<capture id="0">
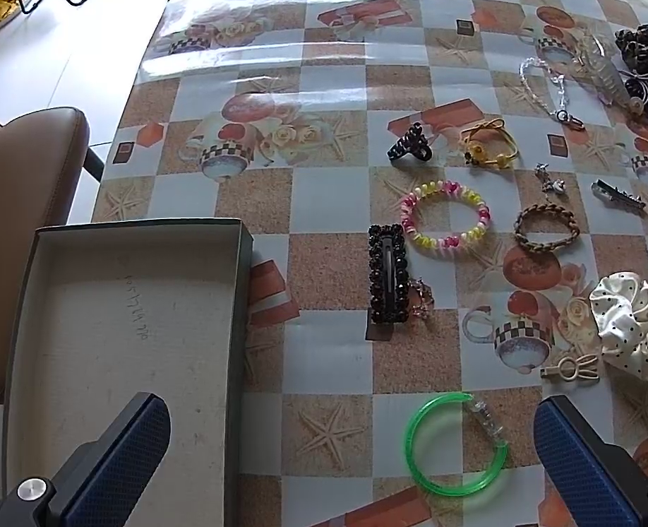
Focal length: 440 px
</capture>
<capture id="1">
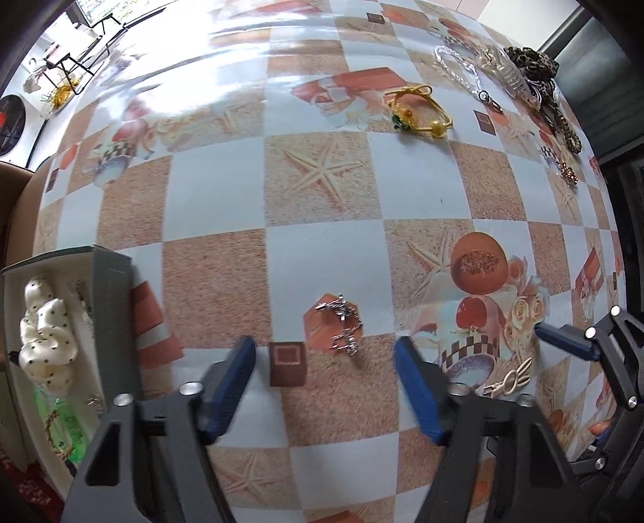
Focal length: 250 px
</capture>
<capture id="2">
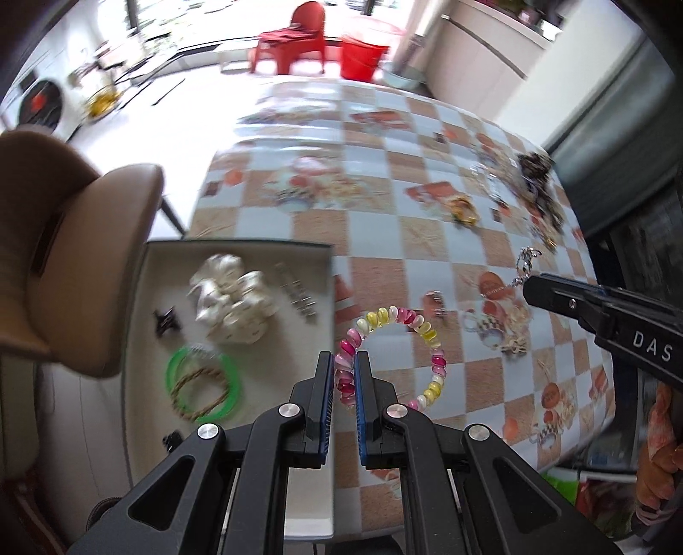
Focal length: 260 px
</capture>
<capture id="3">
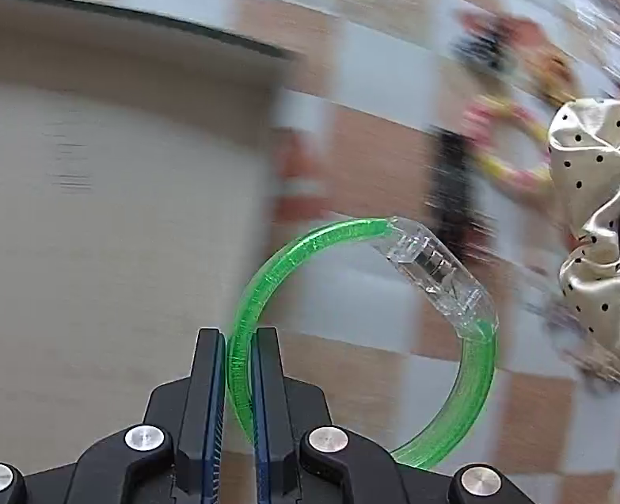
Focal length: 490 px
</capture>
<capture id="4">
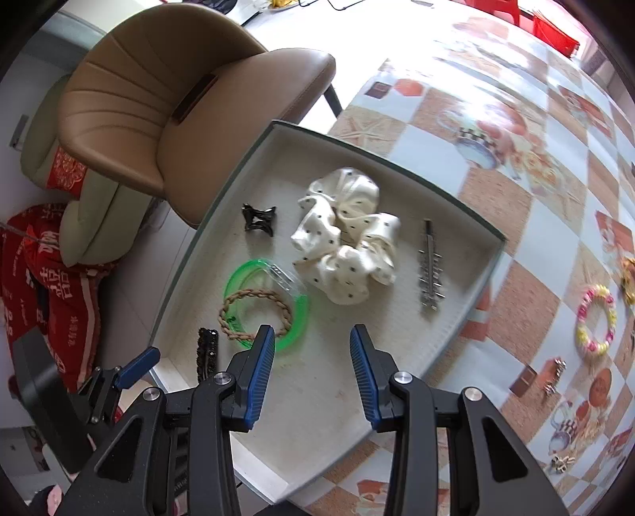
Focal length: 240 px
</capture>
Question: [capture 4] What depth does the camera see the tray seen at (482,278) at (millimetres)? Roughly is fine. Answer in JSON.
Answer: {"result_mm": 128}

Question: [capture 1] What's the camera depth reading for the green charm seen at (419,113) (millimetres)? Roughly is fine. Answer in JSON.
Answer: {"result_mm": 146}

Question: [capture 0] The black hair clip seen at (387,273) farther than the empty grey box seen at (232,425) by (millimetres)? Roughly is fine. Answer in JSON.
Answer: {"result_mm": 52}

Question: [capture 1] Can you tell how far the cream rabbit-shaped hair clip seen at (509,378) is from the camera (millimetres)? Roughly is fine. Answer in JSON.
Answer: {"result_mm": 129}

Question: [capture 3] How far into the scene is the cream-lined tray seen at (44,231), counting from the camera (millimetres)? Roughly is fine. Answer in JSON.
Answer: {"result_mm": 209}

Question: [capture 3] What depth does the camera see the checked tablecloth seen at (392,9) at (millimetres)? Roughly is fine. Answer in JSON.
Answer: {"result_mm": 304}

